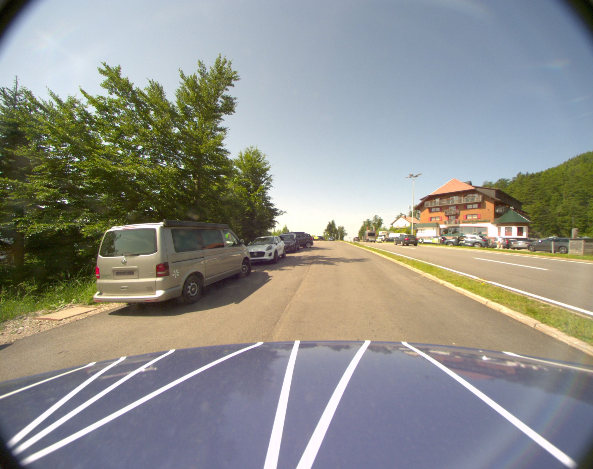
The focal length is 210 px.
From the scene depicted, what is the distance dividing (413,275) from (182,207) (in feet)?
34.8

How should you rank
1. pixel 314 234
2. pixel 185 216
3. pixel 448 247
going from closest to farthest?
pixel 185 216
pixel 448 247
pixel 314 234

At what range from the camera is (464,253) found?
15.2m

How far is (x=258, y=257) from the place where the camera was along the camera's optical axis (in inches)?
420

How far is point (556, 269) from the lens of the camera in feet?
27.7

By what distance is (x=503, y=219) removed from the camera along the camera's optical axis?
51803 millimetres

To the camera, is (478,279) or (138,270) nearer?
(138,270)

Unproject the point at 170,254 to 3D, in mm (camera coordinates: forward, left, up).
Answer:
(4487, 2743, -385)

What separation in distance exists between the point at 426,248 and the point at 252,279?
1939cm

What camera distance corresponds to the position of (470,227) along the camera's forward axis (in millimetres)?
58547

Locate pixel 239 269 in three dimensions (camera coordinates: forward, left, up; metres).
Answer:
(7.41, 2.07, -1.16)

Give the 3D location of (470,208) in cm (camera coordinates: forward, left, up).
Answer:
(5855, -4849, 792)

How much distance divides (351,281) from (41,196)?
11211 millimetres

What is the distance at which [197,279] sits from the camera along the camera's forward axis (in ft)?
17.2

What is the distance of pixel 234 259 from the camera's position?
23.1ft

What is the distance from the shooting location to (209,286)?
5.69 metres

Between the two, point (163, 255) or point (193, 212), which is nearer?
point (163, 255)

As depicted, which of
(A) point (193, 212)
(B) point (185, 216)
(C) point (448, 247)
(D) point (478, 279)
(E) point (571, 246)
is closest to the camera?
(D) point (478, 279)

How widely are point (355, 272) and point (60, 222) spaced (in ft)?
35.1

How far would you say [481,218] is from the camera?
5643 cm

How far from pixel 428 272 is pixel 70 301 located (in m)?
11.0

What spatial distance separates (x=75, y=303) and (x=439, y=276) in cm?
1076
